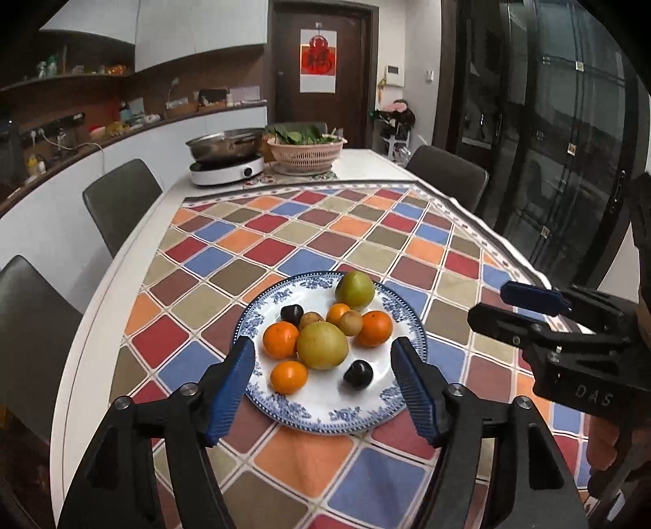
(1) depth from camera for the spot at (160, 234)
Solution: Its depth is about 46.6 centimetres.
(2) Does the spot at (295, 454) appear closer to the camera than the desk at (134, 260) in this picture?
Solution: Yep.
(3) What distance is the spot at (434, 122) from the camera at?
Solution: Somewhere near 154.2 centimetres.
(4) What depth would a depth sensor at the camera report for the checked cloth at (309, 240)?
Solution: Somewhere near 44.4 centimetres.
